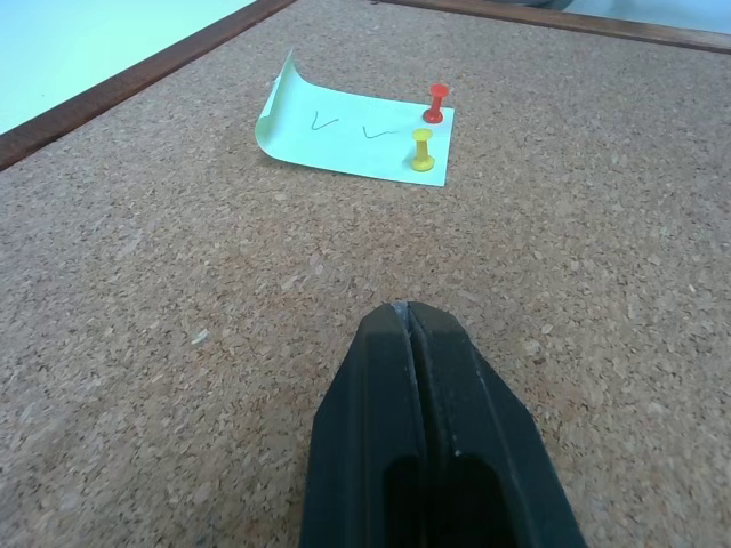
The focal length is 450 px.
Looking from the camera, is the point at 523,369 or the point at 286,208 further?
the point at 286,208

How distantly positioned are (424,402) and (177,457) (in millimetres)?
53

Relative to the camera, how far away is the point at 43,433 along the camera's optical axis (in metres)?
0.092

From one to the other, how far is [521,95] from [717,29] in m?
0.142

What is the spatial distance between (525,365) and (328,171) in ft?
0.290

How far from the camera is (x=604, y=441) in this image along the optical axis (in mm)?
89

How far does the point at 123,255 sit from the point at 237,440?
6.7 centimetres

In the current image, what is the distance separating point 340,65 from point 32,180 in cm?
13.1

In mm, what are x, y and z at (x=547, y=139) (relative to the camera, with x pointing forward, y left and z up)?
(160, -66, 51)

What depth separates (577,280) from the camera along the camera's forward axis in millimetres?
117

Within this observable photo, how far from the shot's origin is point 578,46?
21.1cm

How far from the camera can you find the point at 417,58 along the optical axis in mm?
206

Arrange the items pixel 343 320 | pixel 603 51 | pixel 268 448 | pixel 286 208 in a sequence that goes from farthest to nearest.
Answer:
pixel 603 51 → pixel 286 208 → pixel 343 320 → pixel 268 448

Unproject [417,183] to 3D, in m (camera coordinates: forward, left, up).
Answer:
(0.145, -0.017, 0.031)

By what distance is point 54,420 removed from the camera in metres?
0.094

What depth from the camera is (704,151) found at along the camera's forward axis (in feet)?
0.504

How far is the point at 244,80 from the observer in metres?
0.196

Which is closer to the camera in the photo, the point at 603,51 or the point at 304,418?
the point at 304,418

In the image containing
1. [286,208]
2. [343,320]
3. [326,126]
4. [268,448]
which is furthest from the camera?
[326,126]

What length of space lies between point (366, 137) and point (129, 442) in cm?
12.1

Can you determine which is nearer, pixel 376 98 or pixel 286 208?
pixel 286 208

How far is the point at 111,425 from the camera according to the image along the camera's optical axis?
3.66 inches

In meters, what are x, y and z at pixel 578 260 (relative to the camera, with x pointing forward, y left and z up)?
(0.121, -0.058, 0.005)
